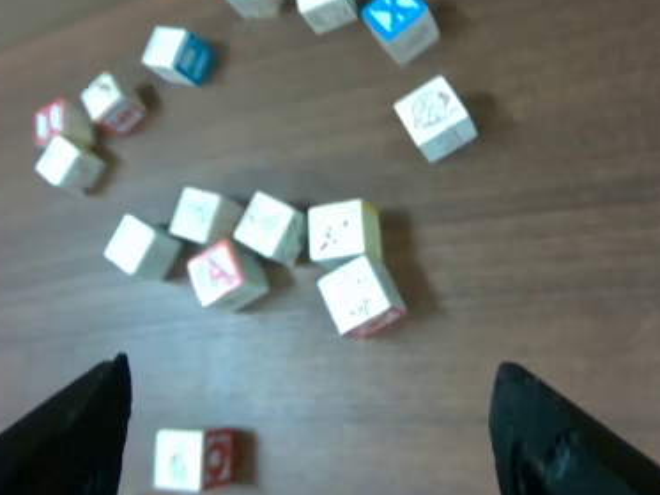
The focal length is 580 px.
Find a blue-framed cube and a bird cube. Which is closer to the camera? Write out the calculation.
Blue-framed cube: pixel (179, 53), depth ≈ 40.0 cm
Bird cube: pixel (430, 110), depth ≈ 30.1 cm
Depths: 30.1 < 40.0
Answer: bird cube
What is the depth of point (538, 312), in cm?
27.5
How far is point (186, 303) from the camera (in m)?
0.365
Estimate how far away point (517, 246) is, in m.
0.289
